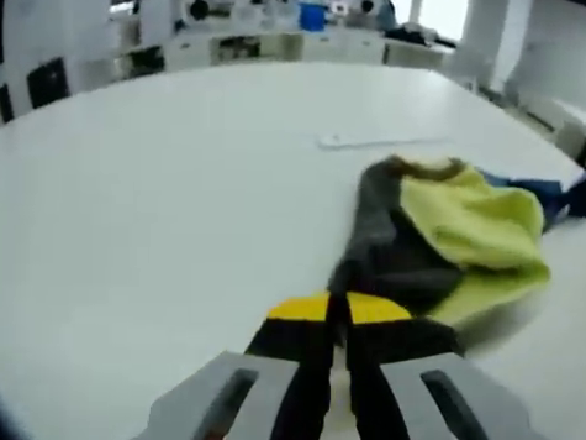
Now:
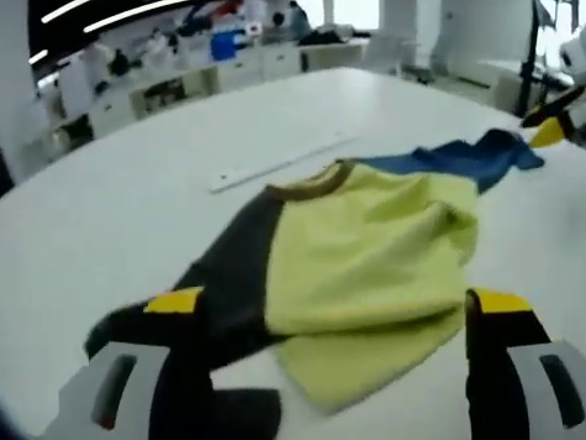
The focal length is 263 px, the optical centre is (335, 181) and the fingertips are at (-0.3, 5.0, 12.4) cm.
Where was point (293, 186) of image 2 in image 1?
[416, 164]
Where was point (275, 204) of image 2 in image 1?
[395, 176]
